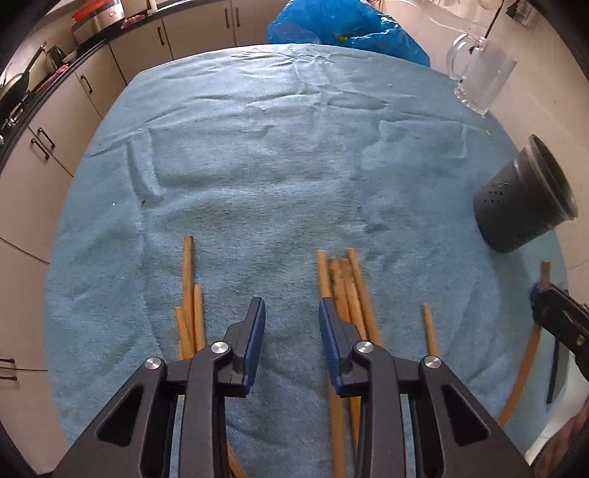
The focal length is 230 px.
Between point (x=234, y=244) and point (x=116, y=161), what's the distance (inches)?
6.8
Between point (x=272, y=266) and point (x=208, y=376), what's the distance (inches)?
3.5
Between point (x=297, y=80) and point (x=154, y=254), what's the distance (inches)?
9.8
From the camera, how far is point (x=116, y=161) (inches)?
6.8
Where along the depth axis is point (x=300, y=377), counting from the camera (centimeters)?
12.0
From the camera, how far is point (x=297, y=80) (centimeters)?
22.4
